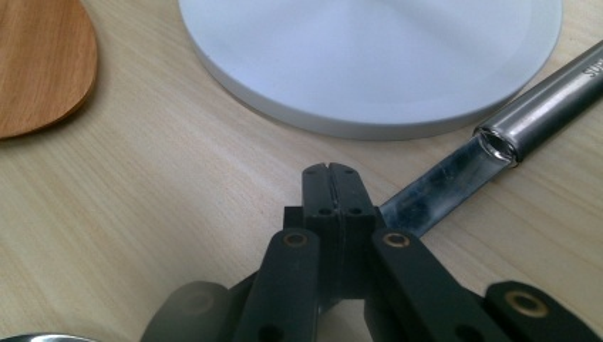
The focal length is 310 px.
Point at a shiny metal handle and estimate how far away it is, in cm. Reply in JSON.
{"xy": [535, 117], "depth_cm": 11.9}
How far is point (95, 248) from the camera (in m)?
0.115
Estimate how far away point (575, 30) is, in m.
0.156
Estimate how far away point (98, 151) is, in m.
0.132
